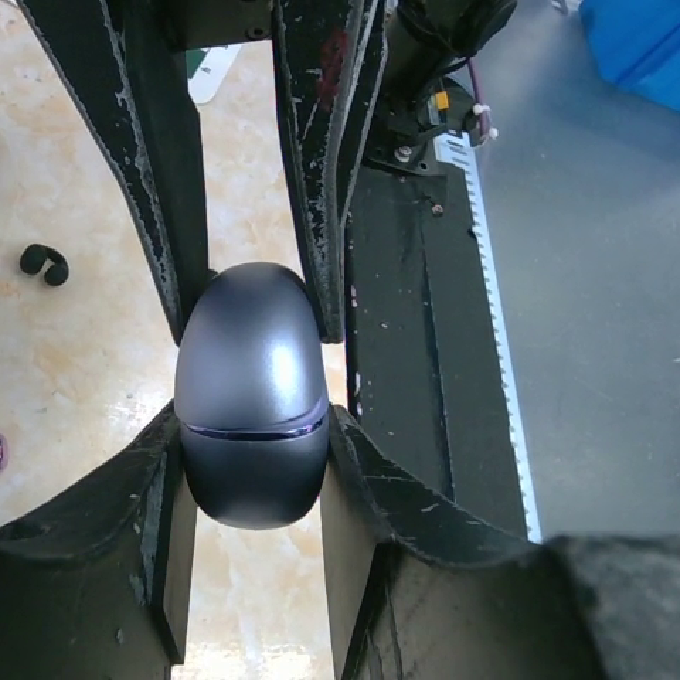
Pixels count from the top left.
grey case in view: yes
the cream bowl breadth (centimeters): not visible
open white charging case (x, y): not visible
